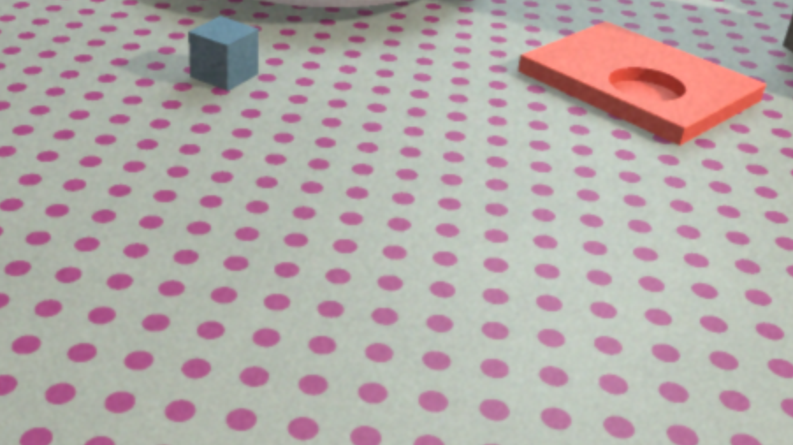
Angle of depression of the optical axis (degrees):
34
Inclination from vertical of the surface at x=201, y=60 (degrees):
0
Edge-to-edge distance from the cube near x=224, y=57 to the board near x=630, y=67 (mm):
130
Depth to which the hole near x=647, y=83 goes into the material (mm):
7
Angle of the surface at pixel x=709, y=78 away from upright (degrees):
90
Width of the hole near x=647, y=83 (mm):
36
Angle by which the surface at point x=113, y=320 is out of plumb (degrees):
90
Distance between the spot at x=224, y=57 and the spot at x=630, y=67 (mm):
198
